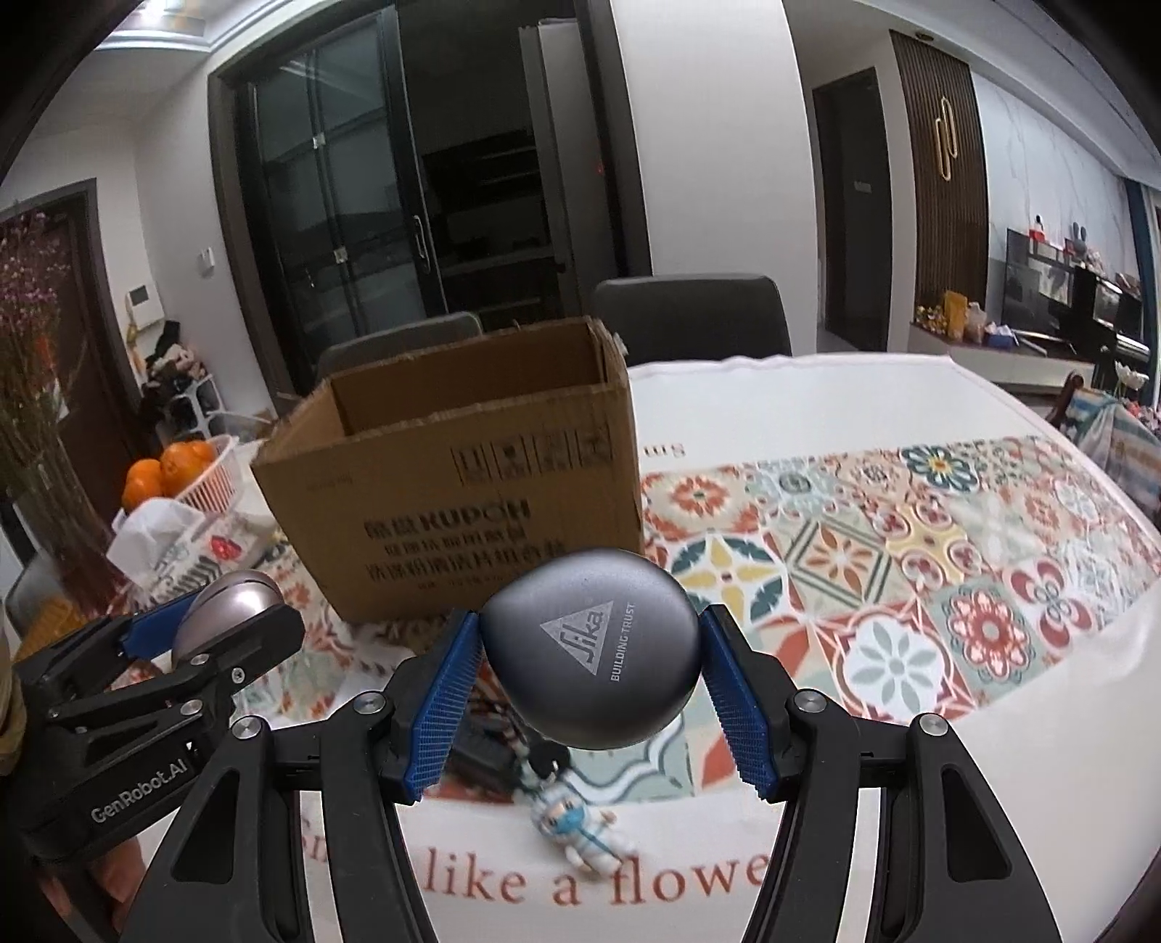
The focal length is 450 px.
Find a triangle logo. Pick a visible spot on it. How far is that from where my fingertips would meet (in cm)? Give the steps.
Where the fingertips would meet: at (590, 623), depth: about 12.9 cm
Triangle logo: at (578, 633), depth: about 10.1 cm
Forward = object depth - fingertip depth = 10.1 - 12.9 = -2.8 cm
Right of the fingertips: about -0.3 cm
Down from the fingertips: about -0.5 cm
Straight-line distance = sqrt(forward^2 + right^2 + down^2) = sqrt((-2.8)^2 + (-0.3)^2 + (-0.5)^2) = 2.9 cm
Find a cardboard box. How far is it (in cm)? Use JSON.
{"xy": [437, 473], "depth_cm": 22.5}
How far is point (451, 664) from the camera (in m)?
0.088
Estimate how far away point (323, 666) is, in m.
0.269
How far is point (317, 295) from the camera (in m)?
1.375
